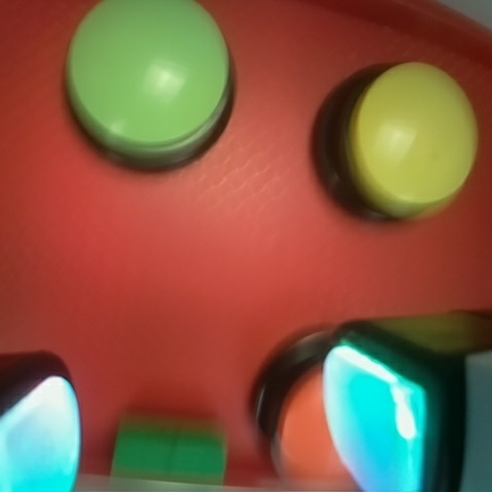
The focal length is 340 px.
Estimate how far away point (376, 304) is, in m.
0.207
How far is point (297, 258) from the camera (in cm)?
19.8
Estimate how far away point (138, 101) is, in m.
0.151
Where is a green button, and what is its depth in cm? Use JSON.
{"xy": [151, 81], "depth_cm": 15.0}
